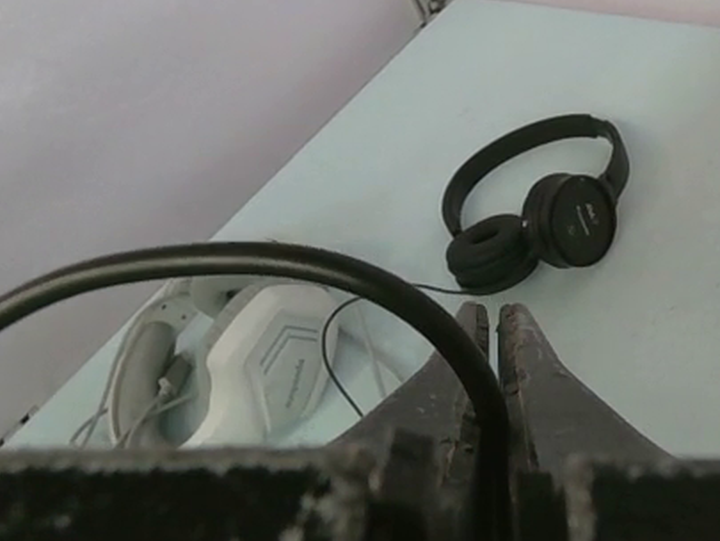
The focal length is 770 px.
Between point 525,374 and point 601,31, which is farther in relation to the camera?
point 601,31

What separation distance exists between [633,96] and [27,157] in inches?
22.30

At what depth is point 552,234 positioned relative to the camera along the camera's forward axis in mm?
521

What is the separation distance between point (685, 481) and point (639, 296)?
51.3 cm

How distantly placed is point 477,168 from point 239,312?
9.68 inches

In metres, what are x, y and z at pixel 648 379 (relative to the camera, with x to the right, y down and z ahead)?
(0.184, 0.071, 0.471)

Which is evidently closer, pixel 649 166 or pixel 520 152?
pixel 649 166

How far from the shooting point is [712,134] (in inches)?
22.36

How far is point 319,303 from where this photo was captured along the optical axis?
0.57 m

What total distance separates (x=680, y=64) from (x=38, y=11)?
580 millimetres

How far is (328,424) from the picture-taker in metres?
0.58

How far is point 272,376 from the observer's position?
0.55 m

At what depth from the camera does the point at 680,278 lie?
503 millimetres

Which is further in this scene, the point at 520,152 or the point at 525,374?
the point at 520,152

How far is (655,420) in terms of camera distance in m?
0.45

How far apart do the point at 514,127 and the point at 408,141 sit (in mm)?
117

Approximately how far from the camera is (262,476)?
0.118ft

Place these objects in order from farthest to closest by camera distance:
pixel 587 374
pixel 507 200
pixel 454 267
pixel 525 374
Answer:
pixel 507 200 → pixel 454 267 → pixel 587 374 → pixel 525 374

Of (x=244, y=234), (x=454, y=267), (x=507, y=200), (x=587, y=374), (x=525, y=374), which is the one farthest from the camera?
(x=244, y=234)

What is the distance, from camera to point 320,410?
23.50 inches

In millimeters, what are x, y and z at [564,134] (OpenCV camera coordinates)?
(178, -118, 644)

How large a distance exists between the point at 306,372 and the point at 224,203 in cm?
38.7

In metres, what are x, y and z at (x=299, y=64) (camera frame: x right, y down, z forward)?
(-0.067, -0.238, 0.900)
